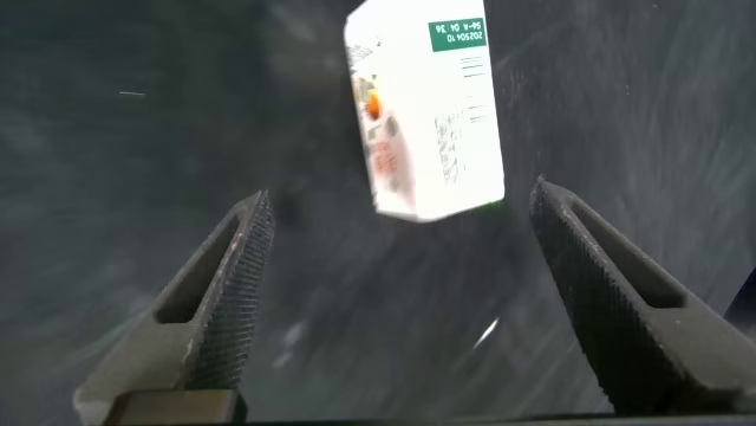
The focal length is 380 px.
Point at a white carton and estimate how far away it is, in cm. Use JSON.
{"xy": [416, 40], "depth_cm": 12.8}
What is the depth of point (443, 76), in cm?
13.3
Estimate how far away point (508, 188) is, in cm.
20.5
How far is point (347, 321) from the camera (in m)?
0.171
